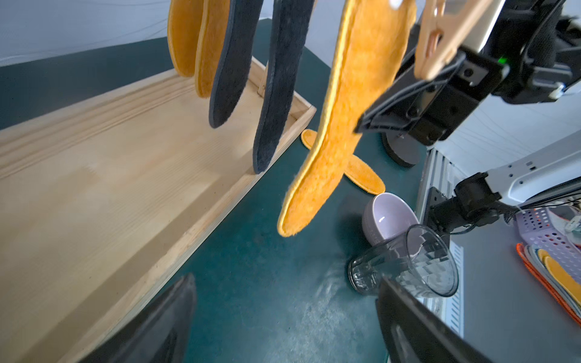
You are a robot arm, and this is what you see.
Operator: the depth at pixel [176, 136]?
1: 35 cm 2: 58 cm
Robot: 1
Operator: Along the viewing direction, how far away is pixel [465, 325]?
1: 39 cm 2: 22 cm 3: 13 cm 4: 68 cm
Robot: 1
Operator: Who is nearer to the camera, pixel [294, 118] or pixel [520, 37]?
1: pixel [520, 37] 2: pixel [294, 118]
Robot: 1
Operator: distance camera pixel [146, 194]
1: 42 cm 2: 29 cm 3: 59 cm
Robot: 2
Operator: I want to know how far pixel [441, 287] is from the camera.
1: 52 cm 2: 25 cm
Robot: 2
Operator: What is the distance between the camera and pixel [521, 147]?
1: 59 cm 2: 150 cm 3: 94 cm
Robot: 1
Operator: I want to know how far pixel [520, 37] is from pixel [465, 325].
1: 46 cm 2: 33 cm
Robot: 1
